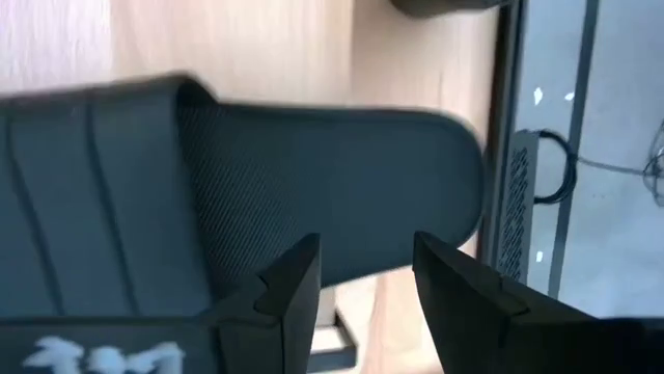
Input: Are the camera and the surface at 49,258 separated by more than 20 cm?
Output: no
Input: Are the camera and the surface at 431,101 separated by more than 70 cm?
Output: no
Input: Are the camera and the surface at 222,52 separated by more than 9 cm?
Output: yes
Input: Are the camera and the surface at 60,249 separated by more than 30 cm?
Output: no
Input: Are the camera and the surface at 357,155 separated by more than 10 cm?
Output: yes
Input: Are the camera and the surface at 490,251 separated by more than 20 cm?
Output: yes
